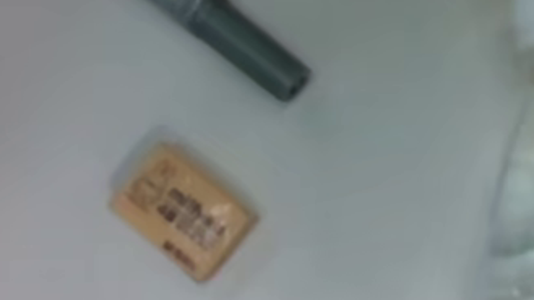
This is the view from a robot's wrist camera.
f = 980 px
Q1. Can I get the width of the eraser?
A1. 2.4 cm.

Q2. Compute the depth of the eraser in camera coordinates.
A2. 25.4 cm.

